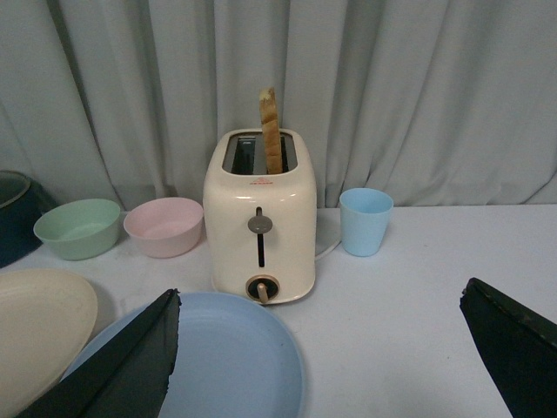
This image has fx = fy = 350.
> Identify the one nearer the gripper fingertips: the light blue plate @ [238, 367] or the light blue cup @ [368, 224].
light blue plate
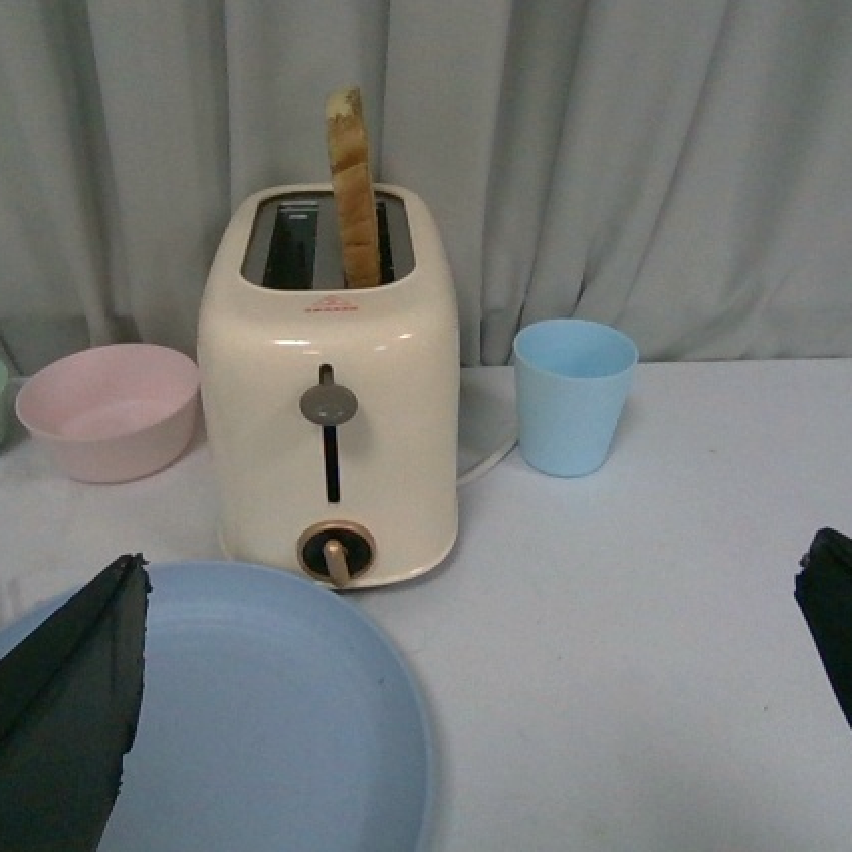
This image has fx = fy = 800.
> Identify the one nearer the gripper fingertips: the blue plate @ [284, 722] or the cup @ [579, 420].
blue plate
